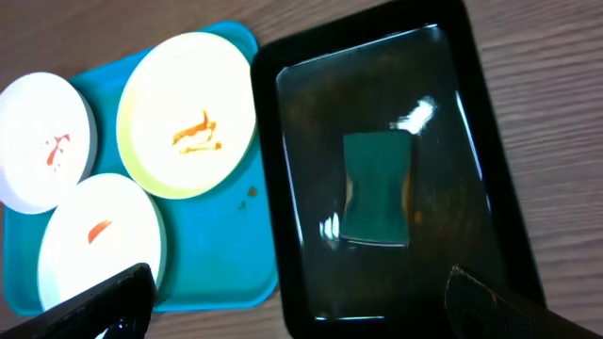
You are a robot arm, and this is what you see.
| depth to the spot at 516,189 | 9.6 in |
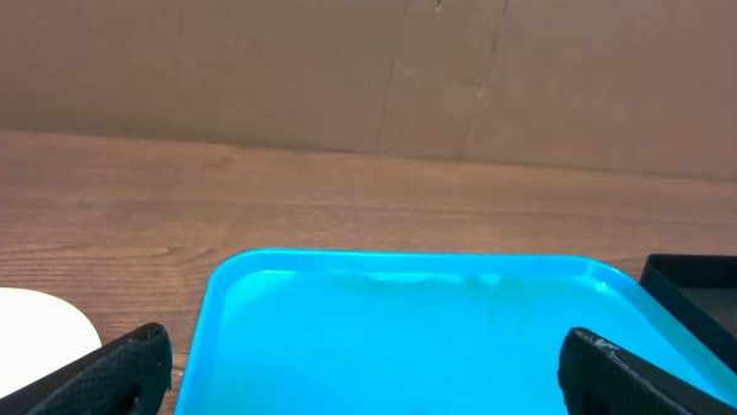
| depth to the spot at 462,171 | 24.8 in |
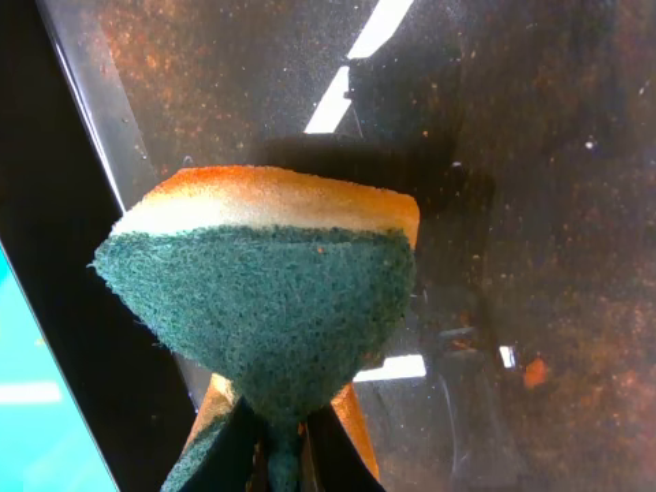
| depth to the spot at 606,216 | 4.7 in |
